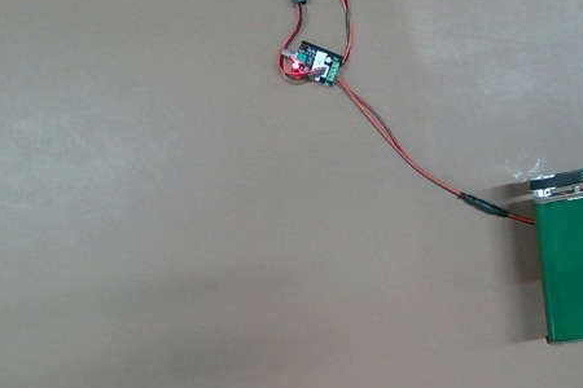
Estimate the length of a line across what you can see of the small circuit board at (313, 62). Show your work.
Physical size ≈ 4.9 cm
Endpoints: (295, 55), (337, 72)
Size in the image = √((337 − 295)² + (72 − 55)²) = 45 px
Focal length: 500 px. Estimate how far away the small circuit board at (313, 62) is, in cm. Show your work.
Depth = focal length × physical size ÷ size in the image = 500 × 4.9 ÷ 45 = 54.4 cm
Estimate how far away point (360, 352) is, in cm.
61.1
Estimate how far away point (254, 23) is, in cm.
55.1
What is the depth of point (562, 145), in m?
0.559
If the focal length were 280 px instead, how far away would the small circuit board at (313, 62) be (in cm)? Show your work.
Depth = focal length × physical size ÷ size in the image = 280 × 4.9 ÷ 45 = 30.5 cm
